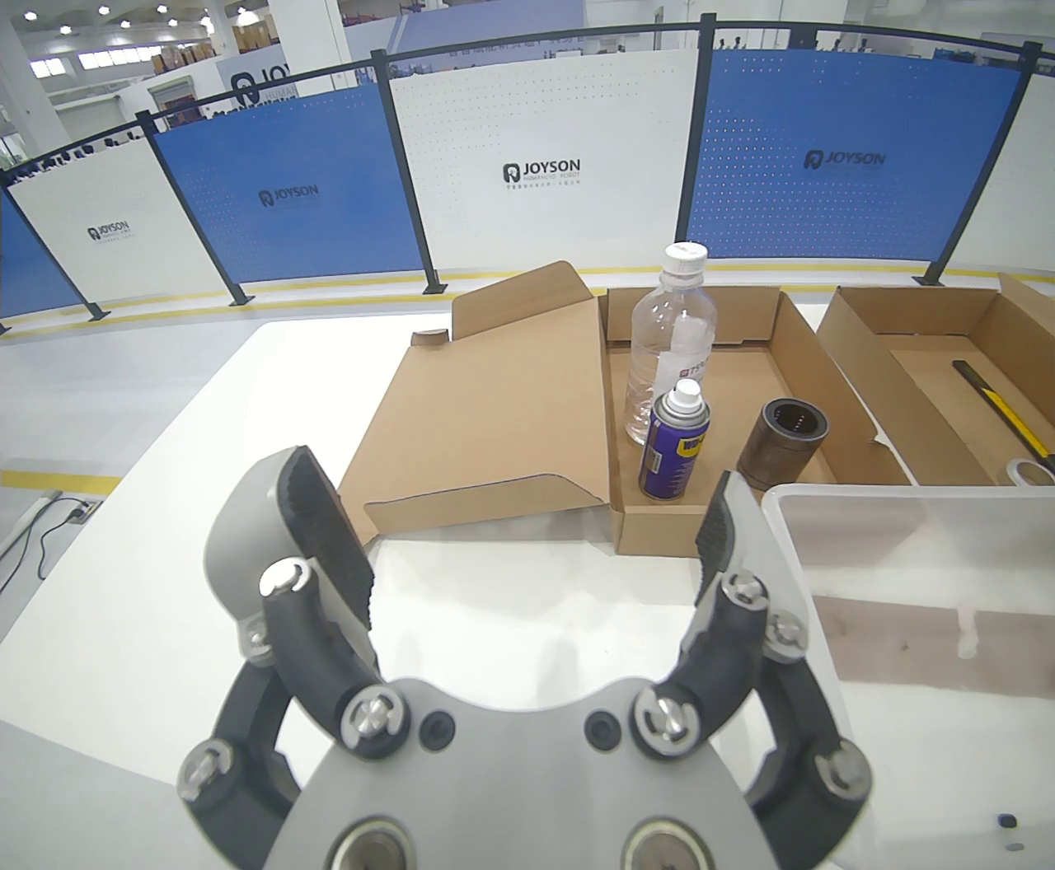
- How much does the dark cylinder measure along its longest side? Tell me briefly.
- Looks like 8.3 cm.
